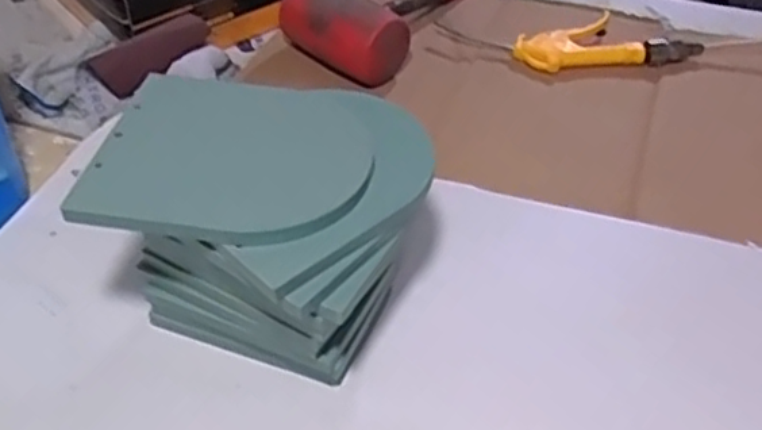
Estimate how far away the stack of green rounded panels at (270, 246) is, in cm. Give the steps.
Edges: (74, 182), (391, 288)
True size ≈ 22.8 cm
Size in the image = √((391 − 74)² + (288 − 182)²) = 334 px
Focal length ≈ 810 px
Depth = focal length × true size / size in the image = 810 × 22.8 / 334 = 55.3 cm
